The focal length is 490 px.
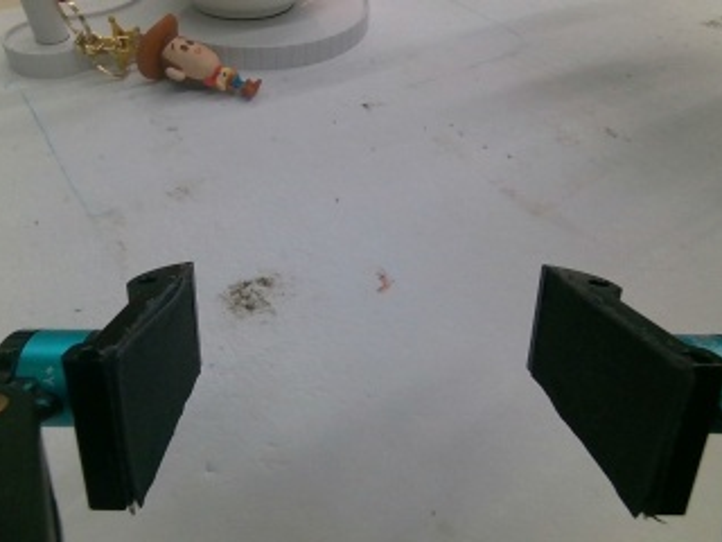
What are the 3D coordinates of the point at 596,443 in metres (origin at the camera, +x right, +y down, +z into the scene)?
(0.041, 0.030, 0.088)

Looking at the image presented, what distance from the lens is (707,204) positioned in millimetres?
267

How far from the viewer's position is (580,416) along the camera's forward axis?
0.093 metres

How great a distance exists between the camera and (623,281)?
22.4 cm

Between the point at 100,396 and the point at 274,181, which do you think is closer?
the point at 100,396

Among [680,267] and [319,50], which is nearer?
[680,267]

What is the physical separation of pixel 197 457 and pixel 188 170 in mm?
148

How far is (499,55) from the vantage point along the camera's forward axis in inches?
14.21

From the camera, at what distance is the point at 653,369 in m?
0.076

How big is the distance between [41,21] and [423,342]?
29.7 centimetres

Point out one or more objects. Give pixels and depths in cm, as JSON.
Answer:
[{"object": "doll", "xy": [190, 59], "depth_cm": 27.8}]

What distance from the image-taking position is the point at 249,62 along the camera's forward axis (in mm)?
310

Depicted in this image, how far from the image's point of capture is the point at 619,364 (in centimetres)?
8.3

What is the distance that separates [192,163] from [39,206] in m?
0.075

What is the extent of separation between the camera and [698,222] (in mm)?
256

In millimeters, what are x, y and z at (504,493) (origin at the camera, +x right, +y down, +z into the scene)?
(44, 69, 156)

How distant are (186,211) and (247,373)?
0.092 metres
